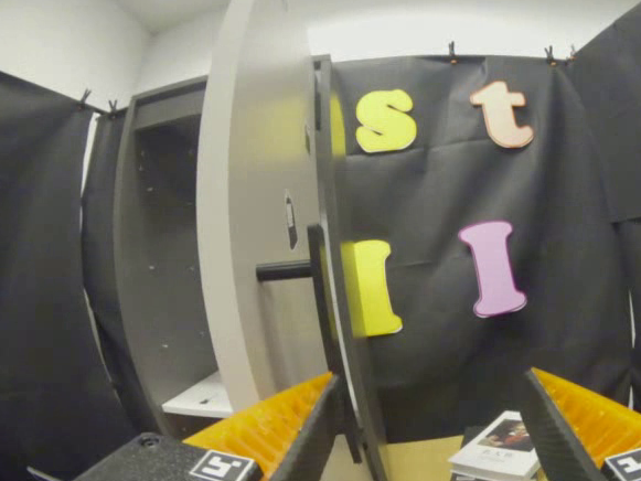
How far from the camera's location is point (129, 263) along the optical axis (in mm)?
542

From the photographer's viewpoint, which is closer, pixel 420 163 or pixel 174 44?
pixel 420 163

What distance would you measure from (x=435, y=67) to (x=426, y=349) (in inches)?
40.06

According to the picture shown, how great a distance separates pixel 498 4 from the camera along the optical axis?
3.257 feet

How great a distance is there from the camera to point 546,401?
0.096 meters

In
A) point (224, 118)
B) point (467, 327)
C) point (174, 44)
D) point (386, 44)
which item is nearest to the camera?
point (224, 118)

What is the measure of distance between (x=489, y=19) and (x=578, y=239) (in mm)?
1017

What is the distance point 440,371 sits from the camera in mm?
866

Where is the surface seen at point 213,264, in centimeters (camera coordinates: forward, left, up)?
(13.9, 4.4, -1.0)

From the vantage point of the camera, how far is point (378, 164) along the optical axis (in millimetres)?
998

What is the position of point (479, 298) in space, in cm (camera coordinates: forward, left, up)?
(86.1, -41.9, -18.0)

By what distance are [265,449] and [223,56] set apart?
0.604 feet

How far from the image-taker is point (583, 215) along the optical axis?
78.6cm

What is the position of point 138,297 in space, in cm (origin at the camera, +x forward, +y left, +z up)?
(54.8, 32.3, -10.5)

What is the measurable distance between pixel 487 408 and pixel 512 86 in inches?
45.68

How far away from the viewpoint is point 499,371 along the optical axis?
82.7 centimetres

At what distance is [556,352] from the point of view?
30.66 inches

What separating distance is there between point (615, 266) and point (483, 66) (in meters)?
0.861

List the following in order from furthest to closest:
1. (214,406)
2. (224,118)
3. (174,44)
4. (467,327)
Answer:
(174,44) > (467,327) > (214,406) > (224,118)

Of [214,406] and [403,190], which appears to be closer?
[214,406]

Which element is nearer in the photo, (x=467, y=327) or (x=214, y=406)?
(x=214, y=406)

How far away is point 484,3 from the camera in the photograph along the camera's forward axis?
1.012 m

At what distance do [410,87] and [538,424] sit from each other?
3.745 ft
